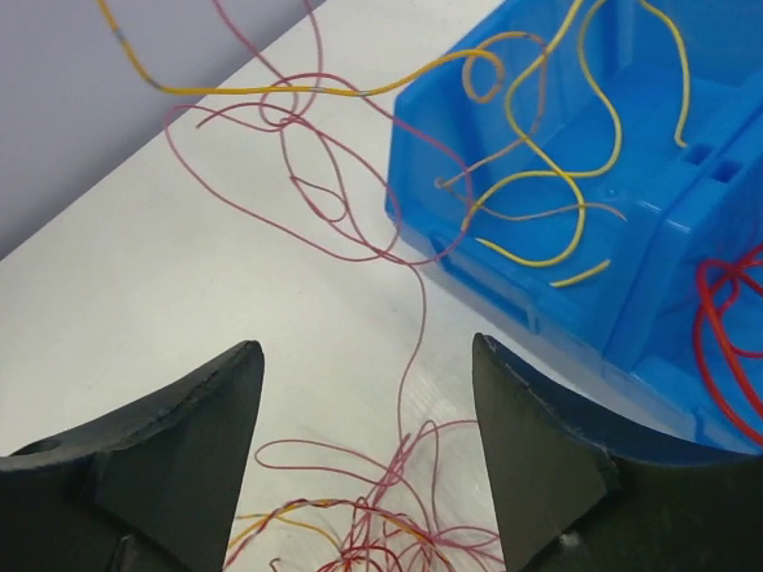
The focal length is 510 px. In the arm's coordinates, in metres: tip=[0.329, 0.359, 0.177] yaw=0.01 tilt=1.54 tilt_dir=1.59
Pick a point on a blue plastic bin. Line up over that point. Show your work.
Blue plastic bin: pixel (735, 17)
Spot straight below the gripper: (473, 493)
Offset right in the image ≈ 0.199 m
Offset up in the image ≈ 0.232 m
Image right, in the arm's axes = (cos(yaw), sin(yaw)) = (cos(0.01), sin(0.01)) = (1.000, 0.010)
Image up, in the arm's axes = (-sin(yaw), cos(yaw)) = (-0.010, 1.000)
Move = offset right × image right + offset up × image up = 0.199 × (1.000, 0.010) + 0.232 × (-0.010, 1.000) = (0.197, 0.234) m
Goal = tip + move = (0.329, 0.359) + (0.197, 0.234) = (0.526, 0.593) m
Distance to move = √(0.197² + 0.234²) = 0.306 m
Lined up to begin with (within 0.02 m)? 0.306 ≥ 0.02, so no
